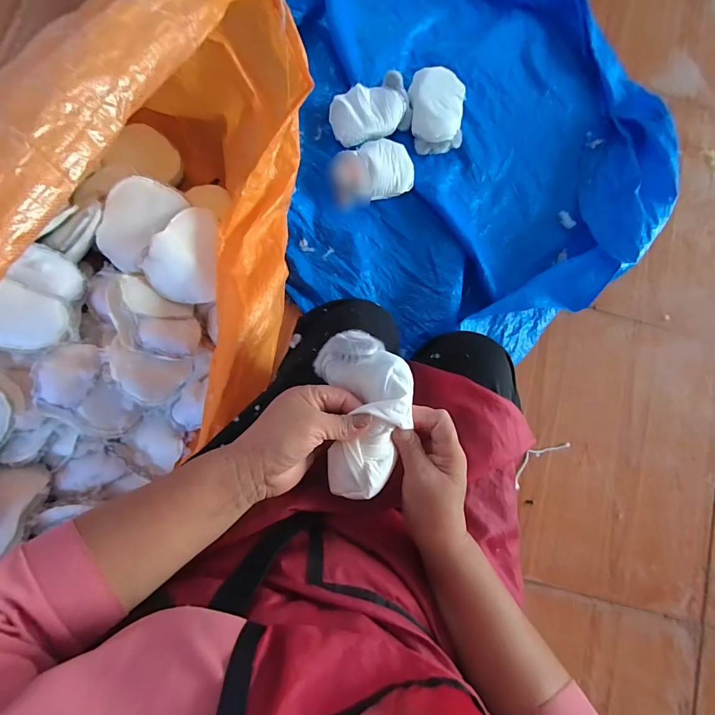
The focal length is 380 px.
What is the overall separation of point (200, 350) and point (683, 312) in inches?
41.39

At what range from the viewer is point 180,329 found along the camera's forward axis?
27.41 inches

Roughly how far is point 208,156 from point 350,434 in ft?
2.605

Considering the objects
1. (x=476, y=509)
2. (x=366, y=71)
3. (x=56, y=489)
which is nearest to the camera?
(x=476, y=509)

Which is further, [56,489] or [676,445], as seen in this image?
[676,445]

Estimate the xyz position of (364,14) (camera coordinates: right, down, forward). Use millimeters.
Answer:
(15, -802, 883)

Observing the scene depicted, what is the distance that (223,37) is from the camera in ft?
1.981

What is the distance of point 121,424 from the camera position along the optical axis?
65.8cm

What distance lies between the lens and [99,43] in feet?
1.210

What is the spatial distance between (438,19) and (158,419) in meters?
1.132

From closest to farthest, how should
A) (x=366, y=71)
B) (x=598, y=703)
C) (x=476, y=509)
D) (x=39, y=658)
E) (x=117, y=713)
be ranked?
(x=117, y=713) → (x=39, y=658) → (x=476, y=509) → (x=598, y=703) → (x=366, y=71)

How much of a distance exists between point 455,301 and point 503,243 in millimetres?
196

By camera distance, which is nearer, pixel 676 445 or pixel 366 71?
pixel 676 445

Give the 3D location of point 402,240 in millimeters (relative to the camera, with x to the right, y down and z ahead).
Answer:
(101, -264, 854)

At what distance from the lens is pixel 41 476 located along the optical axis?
2.028 feet

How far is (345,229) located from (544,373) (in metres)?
0.539

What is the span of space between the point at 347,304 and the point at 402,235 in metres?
0.441

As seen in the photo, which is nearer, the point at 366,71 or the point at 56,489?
the point at 56,489

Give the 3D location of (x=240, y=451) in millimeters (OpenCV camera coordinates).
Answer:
(-94, 76, 304)

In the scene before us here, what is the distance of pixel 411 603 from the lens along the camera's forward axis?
12.86 inches

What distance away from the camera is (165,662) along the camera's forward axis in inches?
7.79

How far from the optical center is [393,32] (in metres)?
0.891

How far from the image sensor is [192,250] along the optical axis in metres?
0.696
